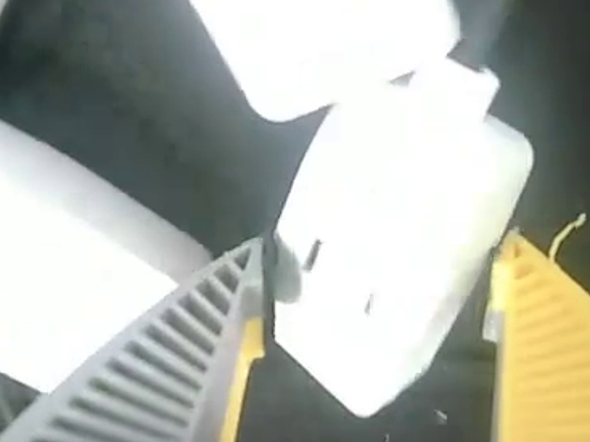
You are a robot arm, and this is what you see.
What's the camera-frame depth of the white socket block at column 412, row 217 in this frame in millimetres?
119
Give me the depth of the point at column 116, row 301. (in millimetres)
125
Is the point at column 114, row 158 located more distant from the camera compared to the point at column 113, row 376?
yes
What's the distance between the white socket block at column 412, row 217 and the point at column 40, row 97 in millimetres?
64
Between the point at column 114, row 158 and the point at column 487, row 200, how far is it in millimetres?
63
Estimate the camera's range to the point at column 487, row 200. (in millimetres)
116
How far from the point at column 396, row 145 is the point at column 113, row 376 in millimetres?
54
